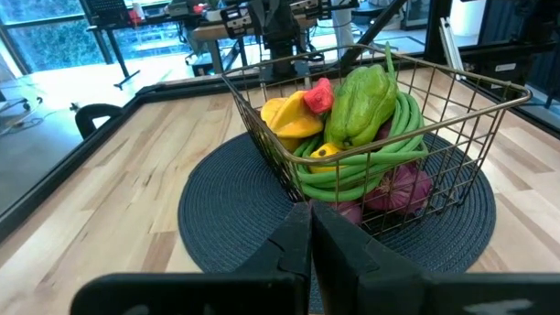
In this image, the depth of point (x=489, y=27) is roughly 328.8 cm.
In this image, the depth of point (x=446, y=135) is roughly 44.0 cm.
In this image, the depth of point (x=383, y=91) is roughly 28.4 cm.
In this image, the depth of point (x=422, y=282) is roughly 3.6 cm.
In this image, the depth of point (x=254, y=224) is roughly 33.2 cm.
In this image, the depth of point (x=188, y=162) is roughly 47.1 cm.
